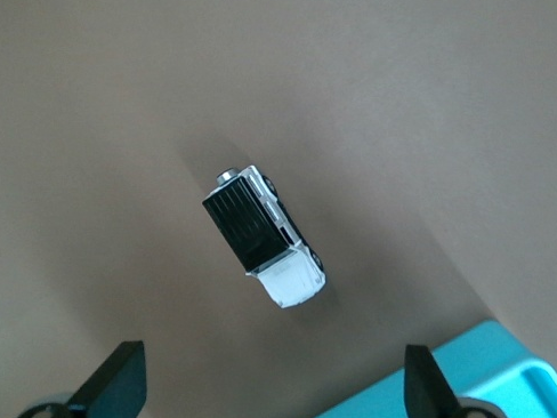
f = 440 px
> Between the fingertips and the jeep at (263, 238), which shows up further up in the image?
the jeep at (263, 238)
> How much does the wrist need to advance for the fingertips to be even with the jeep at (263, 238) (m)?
roughly 0.20 metres
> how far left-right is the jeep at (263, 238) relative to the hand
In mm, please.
25 millimetres left
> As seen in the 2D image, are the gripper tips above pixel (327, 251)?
no
